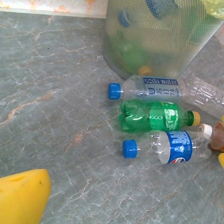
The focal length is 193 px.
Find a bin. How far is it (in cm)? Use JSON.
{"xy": [157, 33], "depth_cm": 32.4}
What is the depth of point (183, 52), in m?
0.369
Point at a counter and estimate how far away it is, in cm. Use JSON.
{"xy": [45, 87], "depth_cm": 35.9}
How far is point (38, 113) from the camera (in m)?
0.328
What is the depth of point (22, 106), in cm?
32.4
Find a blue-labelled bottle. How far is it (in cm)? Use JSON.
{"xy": [175, 147], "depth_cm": 31.3}
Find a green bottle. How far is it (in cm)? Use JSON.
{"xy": [152, 116], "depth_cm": 33.5}
